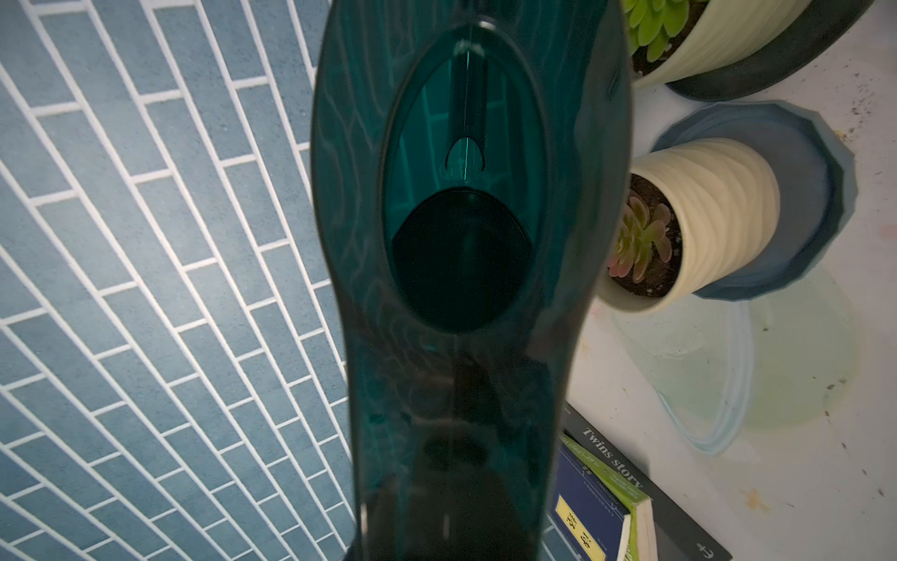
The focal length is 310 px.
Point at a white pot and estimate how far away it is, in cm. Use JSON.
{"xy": [717, 183], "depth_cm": 19.6}
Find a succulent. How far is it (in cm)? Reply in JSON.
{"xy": [643, 234], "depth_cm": 22.8}
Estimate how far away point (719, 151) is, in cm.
21.1
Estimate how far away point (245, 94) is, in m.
0.32
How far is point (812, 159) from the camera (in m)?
0.19
